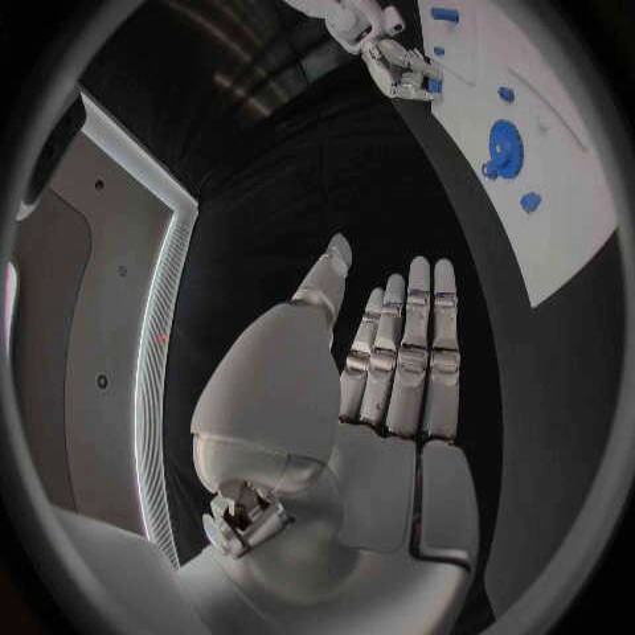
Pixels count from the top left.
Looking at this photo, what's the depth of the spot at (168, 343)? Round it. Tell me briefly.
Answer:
About 102 cm from the camera.
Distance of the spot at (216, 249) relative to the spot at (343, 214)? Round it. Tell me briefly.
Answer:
I get 82 cm.
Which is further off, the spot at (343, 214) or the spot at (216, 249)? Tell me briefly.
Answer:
The spot at (216, 249) is farther.
